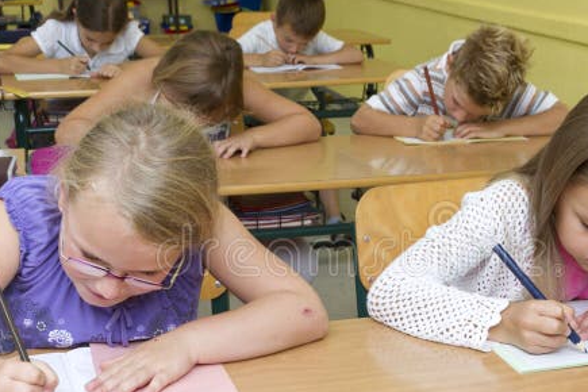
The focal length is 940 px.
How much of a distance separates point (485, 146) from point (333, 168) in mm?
503

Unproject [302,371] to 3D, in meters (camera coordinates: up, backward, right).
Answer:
(-0.23, -1.23, 0.01)

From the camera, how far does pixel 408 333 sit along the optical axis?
134 cm

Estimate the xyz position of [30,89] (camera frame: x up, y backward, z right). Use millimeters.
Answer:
(381, -3499, -949)

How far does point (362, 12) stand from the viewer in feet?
21.3

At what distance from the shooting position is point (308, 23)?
419cm

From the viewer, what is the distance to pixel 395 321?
1.36m

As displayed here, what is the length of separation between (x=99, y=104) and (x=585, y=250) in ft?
5.32

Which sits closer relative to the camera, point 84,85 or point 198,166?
point 198,166

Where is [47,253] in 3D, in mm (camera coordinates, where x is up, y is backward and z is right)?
(-80, -1322, -338)

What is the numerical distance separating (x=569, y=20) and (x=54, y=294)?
9.58 feet

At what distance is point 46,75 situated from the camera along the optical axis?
391 cm

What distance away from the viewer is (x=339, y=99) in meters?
4.17

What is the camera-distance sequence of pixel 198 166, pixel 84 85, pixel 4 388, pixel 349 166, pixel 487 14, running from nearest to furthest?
pixel 4 388
pixel 198 166
pixel 349 166
pixel 84 85
pixel 487 14

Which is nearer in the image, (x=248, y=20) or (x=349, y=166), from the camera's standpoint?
(x=349, y=166)

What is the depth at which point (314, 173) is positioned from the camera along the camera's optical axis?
7.82 ft

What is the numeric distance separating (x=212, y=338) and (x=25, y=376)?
0.26 m

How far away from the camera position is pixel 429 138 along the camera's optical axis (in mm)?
2751

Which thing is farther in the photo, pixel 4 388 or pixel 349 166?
pixel 349 166

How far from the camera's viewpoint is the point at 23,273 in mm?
1321

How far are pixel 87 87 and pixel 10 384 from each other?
8.62 ft

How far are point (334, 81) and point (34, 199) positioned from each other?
2.56 metres

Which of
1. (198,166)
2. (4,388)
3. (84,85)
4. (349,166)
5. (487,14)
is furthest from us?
(487,14)
